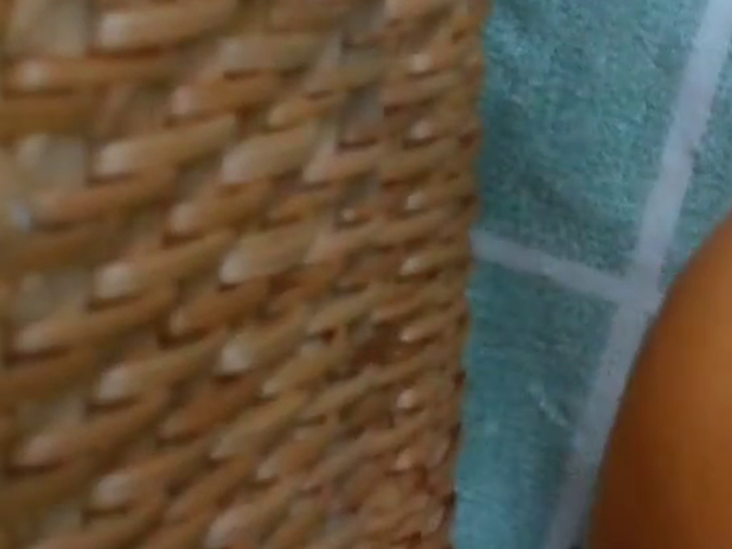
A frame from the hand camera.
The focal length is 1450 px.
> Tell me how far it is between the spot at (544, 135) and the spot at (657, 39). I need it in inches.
0.6
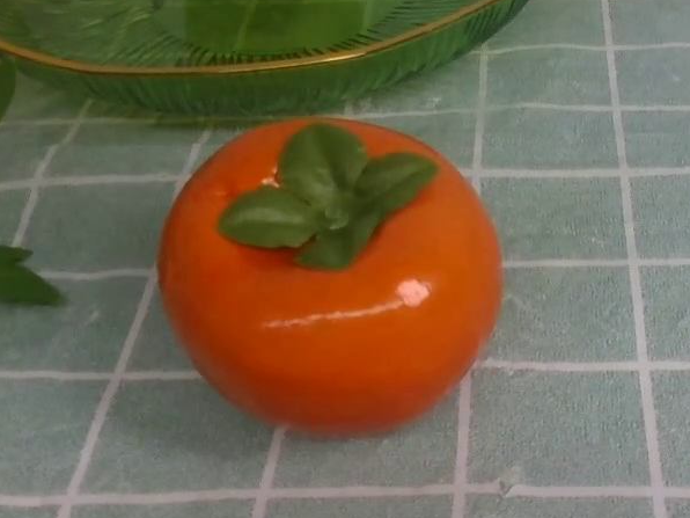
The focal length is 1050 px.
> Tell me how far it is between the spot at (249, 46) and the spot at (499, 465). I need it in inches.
8.8
